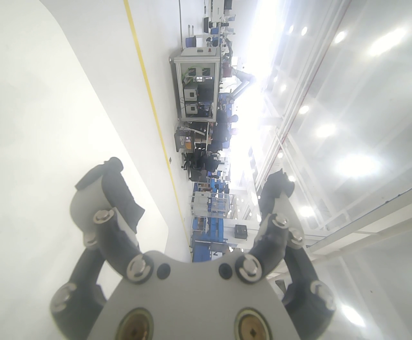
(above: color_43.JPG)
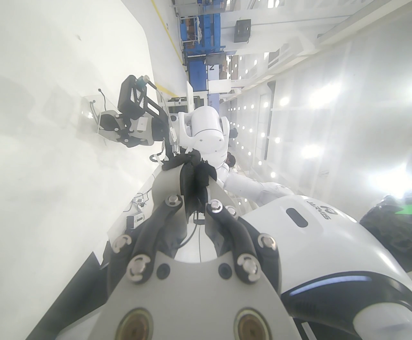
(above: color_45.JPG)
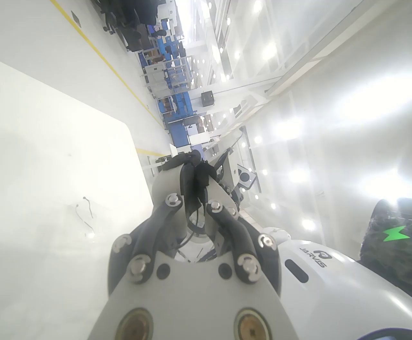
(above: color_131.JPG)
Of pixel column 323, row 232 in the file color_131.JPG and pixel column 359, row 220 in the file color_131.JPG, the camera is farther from pixel column 323, row 232 in the file color_131.JPG.
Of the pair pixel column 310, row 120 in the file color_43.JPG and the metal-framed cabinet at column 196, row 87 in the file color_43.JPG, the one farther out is pixel column 310, row 120 in the file color_43.JPG.
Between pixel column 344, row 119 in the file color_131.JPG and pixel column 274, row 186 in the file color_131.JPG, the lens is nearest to pixel column 344, row 119 in the file color_131.JPG.
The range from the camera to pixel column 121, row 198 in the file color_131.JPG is 0.6m.
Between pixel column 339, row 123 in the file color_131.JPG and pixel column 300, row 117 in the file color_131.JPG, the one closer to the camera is pixel column 339, row 123 in the file color_131.JPG.
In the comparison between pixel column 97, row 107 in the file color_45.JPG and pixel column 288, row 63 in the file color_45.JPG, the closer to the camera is pixel column 97, row 107 in the file color_45.JPG.
